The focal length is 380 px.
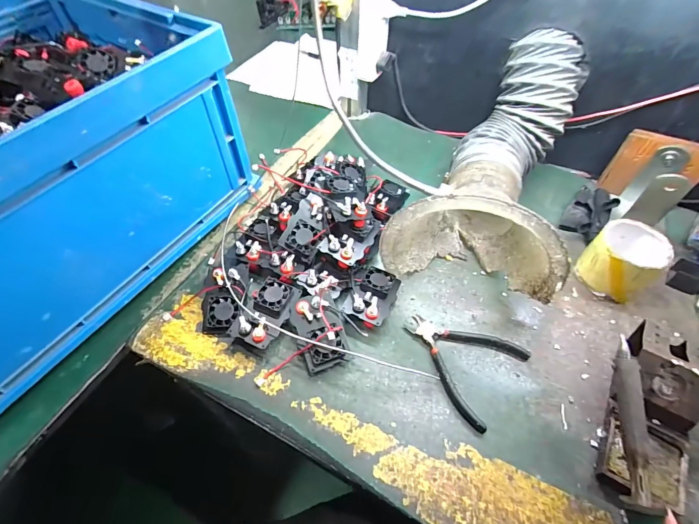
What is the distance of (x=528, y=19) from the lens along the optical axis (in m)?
0.538

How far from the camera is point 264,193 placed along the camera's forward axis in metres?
0.631

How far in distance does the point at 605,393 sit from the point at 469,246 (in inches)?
9.61

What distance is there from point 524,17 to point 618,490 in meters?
0.597

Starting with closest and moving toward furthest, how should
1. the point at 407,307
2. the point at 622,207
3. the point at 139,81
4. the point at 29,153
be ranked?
the point at 29,153, the point at 139,81, the point at 407,307, the point at 622,207

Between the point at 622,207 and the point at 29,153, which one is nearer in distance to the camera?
the point at 29,153

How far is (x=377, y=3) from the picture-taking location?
58.6 centimetres

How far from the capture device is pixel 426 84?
2.297 ft

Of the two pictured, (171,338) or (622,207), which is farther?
(622,207)

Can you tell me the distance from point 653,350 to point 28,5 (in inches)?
36.19

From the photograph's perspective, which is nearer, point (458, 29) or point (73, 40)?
point (73, 40)

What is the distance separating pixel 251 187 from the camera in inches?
23.66

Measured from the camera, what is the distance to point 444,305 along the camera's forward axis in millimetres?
509

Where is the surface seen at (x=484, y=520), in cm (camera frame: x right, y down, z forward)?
(13.0, 24.9, 36.6)

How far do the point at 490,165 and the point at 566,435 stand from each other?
339 mm

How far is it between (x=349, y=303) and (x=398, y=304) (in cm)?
7.3

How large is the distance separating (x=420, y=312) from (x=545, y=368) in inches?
6.35

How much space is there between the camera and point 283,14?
1073 millimetres

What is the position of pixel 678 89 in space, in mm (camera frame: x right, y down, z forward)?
(438, -230, 505)

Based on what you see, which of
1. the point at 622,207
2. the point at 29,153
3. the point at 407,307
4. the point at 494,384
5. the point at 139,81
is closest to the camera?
the point at 29,153

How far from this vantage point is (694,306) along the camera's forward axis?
0.508 meters

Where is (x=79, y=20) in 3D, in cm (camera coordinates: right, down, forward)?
(-40.0, -35.8, 56.2)

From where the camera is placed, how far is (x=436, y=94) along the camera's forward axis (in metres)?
0.709
